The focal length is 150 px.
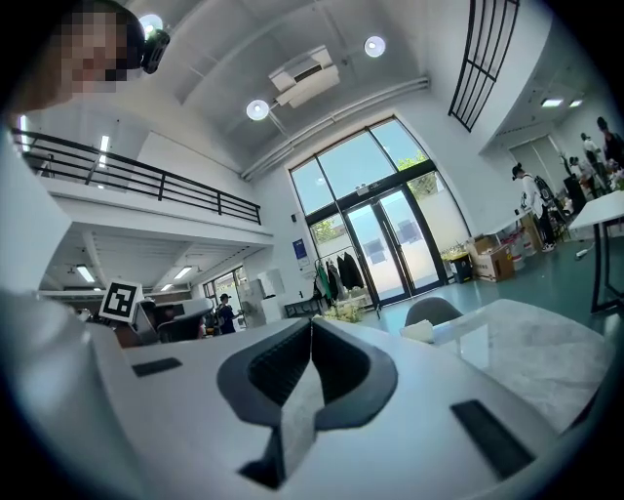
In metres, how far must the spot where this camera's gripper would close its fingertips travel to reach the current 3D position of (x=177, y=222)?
3.056

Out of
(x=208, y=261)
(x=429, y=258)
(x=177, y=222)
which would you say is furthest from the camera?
(x=208, y=261)

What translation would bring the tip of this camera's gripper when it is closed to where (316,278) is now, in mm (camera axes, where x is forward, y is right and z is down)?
(3272, 143, 666)

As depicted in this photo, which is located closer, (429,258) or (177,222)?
(177,222)

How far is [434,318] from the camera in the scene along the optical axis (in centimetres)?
71.7

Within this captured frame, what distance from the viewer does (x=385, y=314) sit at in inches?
105.48

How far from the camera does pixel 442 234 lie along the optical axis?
2.750m

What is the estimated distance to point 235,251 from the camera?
442.3 centimetres

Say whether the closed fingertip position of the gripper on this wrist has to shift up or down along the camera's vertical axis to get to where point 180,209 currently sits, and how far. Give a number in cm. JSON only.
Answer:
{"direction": "up", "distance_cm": 74.0}

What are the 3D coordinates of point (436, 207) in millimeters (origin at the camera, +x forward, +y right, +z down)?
(2829, 2990, -957)

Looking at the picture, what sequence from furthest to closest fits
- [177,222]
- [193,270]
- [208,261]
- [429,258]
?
[208,261] > [193,270] > [429,258] > [177,222]

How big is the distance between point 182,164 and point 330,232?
409.6 cm

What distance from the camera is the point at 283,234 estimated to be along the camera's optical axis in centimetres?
398.3

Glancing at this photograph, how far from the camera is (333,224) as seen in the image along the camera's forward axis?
12.394ft

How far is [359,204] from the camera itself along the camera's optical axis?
3.533 meters

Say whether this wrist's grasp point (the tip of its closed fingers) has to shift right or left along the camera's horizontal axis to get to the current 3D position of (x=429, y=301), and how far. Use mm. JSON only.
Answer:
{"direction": "right", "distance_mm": 786}

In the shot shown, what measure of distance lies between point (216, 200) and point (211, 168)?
1.171m

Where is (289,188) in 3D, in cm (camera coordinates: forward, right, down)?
(404.1, -61.2, -168.3)

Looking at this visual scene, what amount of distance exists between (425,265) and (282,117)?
565.5cm

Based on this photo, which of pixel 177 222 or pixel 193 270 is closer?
pixel 177 222

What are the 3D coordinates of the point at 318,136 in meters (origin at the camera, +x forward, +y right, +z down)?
(3.739, 0.231, -3.273)

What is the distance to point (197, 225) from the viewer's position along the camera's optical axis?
2366mm

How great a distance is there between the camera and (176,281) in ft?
16.392

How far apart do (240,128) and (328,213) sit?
3.829 meters

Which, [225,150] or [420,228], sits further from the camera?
[225,150]

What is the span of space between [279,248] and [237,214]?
145.7 centimetres

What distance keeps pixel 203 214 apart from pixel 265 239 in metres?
1.704
